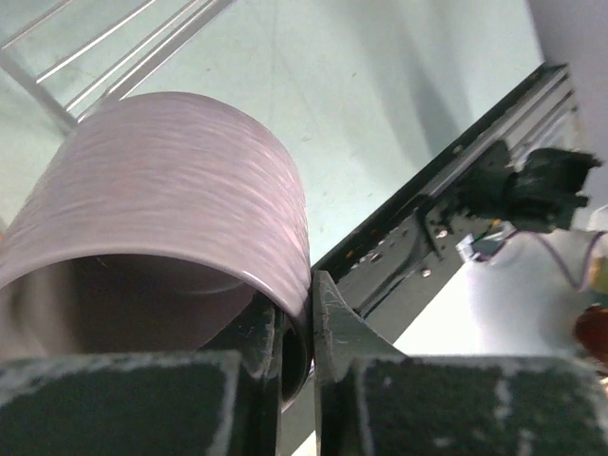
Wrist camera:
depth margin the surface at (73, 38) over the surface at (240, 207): 19.8 cm.
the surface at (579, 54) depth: 63.2 cm.
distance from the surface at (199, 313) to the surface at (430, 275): 41.0 cm.
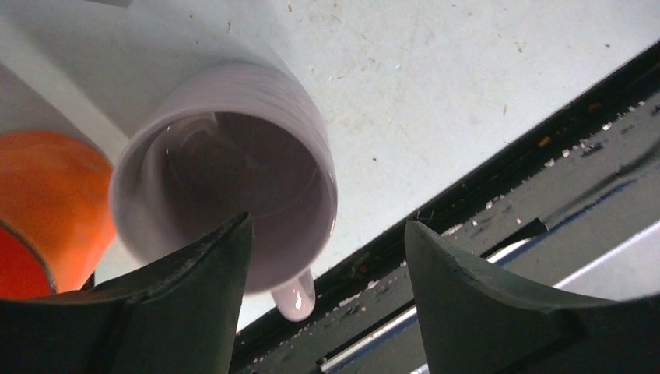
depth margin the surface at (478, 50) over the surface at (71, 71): 2.8 cm.
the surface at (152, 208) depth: 15.7 cm.
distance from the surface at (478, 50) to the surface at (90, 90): 23.1 cm.
